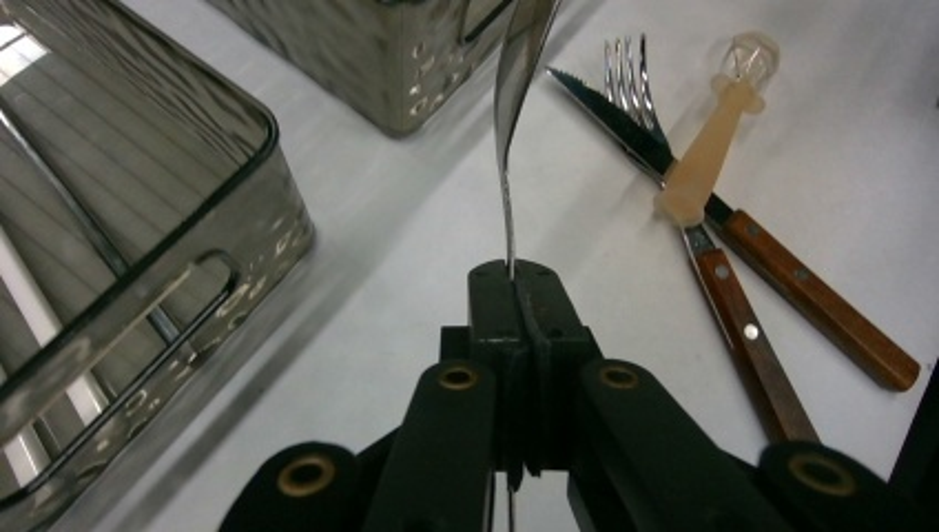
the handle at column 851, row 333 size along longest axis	0.097 m.
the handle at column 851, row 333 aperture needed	0.015 m.
